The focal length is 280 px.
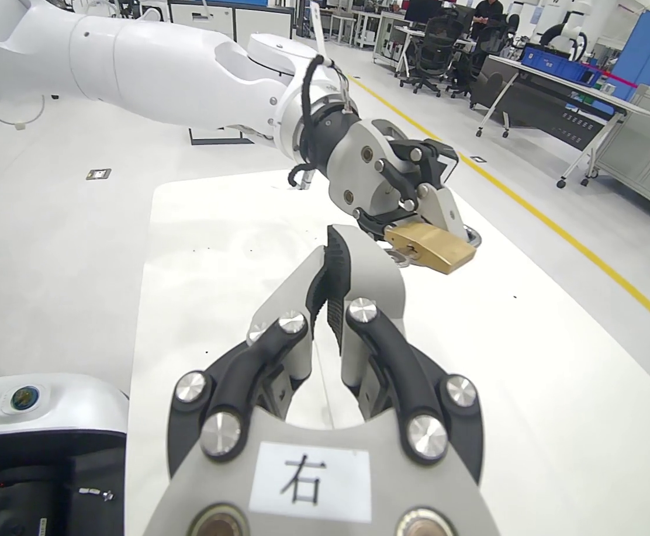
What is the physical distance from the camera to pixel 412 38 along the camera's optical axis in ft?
12.360

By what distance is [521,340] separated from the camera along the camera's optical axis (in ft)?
1.189

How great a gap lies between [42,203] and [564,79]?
3959 mm

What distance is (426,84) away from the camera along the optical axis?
13.241 ft

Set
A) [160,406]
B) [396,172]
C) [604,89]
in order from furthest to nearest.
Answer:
[604,89]
[160,406]
[396,172]

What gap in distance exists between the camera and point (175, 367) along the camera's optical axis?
1.010 feet

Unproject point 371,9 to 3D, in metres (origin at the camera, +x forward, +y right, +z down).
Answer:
(4.693, 0.916, -4.882)

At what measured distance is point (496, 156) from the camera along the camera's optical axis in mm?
2581

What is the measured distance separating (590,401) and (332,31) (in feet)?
22.854

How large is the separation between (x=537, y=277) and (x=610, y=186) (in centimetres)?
315.2

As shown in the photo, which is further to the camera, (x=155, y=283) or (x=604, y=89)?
(x=604, y=89)

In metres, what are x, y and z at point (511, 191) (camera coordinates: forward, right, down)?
(2.145, 1.489, -0.605)

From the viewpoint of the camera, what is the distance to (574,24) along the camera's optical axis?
258.1 centimetres

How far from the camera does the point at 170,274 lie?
0.390m

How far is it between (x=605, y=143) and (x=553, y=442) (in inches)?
133.47

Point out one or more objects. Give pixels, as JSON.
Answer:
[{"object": "small brass padlock", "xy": [434, 249]}, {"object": "silver shackle", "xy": [472, 237]}]

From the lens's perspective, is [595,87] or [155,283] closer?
[155,283]

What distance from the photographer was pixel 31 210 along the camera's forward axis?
4.813 ft
